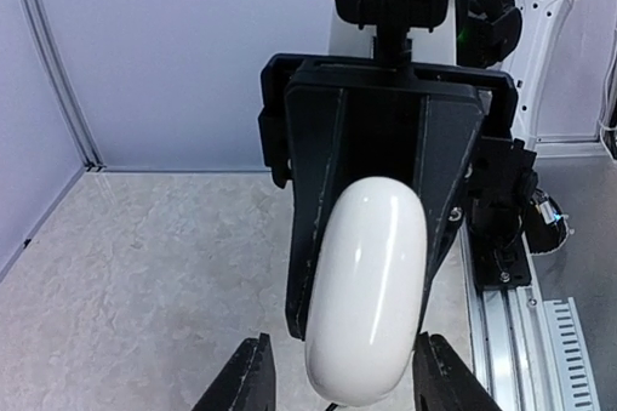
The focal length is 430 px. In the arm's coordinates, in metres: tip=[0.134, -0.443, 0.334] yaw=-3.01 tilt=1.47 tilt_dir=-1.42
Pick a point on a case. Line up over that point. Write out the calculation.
Case: at (366, 294)
Going straight down, the gripper lands at: (342, 354)
Error right in the image ≈ 0.008 m
Error up in the image ≈ 0.000 m
Image right, in the arm's axes = (cos(yaw), sin(yaw)) = (cos(-3.01), sin(-3.01)) = (-0.991, -0.131)
Image up, in the arm's axes = (-sin(yaw), cos(yaw)) = (0.131, -0.991)
Move = error right · image right + error up · image up = 0.008 · (-0.991, -0.131) + 0.000 · (0.131, -0.991) = (-0.008, -0.001) m
New position = tip + move = (0.134, -0.443) + (-0.008, -0.001) = (0.126, -0.444) m
Length of the move = √((-0.008)² + (-0.001)²) = 0.008 m
Already lined up (within 0.02 m)? 0.008 < 0.02, so yes
